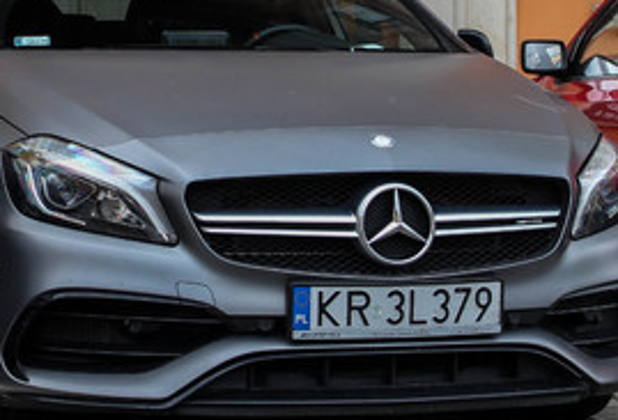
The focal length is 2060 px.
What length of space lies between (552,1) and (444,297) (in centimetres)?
928

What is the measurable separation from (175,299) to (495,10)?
9246 millimetres

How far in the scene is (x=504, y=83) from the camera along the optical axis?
617cm

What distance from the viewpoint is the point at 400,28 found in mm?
6763

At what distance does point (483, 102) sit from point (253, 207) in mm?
920

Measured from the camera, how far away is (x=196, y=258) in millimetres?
5199

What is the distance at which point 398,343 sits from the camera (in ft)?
17.4

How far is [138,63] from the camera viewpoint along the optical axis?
5.99 metres

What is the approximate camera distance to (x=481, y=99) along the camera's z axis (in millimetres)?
5885

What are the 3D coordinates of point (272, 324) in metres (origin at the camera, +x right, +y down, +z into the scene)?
(-0.09, 0.29, 5.22)

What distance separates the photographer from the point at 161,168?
17.2ft

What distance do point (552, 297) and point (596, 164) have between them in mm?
494

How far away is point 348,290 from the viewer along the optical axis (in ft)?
17.2

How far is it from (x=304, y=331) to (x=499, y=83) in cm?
130

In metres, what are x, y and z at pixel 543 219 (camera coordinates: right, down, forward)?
(0.62, 0.02, 5.54)

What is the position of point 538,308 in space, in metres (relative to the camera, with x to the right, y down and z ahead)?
(0.60, 0.26, 5.45)

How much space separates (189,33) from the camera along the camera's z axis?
6389 millimetres

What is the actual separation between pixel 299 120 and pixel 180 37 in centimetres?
100
